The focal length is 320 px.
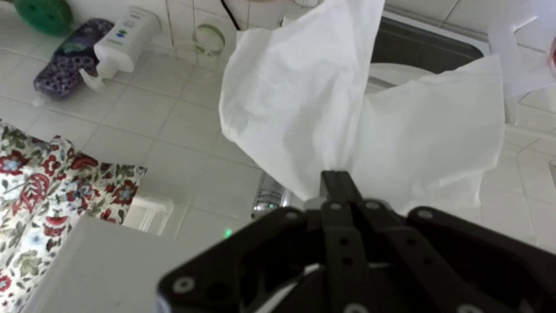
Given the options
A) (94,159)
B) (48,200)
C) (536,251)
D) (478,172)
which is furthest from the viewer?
(94,159)

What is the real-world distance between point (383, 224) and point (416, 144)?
3.08 inches

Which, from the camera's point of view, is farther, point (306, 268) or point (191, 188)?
point (191, 188)

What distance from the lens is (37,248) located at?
0.478m

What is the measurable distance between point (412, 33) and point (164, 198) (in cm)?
49.2

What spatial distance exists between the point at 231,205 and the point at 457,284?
0.536 m

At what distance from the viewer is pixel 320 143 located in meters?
0.168

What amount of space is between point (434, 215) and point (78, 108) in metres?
0.716

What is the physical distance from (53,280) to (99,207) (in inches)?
12.91

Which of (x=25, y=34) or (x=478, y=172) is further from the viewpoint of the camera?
(x=25, y=34)

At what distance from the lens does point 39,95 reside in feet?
2.123

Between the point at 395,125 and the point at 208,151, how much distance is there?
513 millimetres

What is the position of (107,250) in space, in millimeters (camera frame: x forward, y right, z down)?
(217, -117, 64)

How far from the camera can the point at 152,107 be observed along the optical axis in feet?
2.218

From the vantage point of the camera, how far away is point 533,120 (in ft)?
2.178

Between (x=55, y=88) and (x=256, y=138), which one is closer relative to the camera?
(x=256, y=138)

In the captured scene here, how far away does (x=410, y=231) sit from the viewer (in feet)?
0.337

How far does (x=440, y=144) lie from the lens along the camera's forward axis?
17.3cm

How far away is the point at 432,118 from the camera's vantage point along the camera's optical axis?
174 mm

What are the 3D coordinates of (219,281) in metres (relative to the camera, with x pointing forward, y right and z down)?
(0.088, -0.016, 0.034)

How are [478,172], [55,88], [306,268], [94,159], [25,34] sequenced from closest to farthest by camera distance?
[306,268]
[478,172]
[94,159]
[55,88]
[25,34]

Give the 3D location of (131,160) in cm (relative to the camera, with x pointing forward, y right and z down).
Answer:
(61.0, -28.1, 0.7)

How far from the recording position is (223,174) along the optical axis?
0.623 meters
